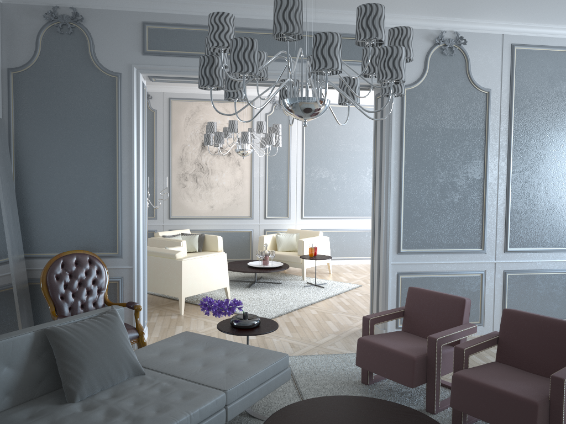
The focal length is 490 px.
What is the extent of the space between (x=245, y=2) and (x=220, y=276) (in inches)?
113

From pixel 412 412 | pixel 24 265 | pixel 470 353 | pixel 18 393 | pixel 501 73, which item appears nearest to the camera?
pixel 18 393

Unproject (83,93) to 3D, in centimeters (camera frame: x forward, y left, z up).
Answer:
(377, 154, 85)

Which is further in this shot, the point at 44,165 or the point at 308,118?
the point at 44,165

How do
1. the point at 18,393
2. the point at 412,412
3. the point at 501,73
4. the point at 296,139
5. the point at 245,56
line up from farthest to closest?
the point at 296,139 > the point at 501,73 > the point at 412,412 > the point at 18,393 > the point at 245,56

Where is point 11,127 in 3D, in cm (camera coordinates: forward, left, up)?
(369, 204, 57)

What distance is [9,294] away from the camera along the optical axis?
11.1 feet

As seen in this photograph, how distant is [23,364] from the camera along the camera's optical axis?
2.18 meters

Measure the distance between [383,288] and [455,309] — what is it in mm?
1104

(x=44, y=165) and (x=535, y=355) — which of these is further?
(x=44, y=165)

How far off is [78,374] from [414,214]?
2.96 metres

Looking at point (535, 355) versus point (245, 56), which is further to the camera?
point (535, 355)

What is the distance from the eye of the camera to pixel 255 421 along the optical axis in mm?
2758

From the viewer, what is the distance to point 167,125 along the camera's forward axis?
24.3ft

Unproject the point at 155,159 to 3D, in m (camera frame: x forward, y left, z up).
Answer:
(7.39, 1.93, 0.67)

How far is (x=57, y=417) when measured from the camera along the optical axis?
2034mm

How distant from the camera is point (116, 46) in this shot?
379cm

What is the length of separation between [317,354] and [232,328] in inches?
37.5

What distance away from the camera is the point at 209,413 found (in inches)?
86.8

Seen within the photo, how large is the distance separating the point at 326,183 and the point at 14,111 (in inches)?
195

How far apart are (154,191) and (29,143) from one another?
3708mm

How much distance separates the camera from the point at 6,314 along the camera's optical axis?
10.8ft

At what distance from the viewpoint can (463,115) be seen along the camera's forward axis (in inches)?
167
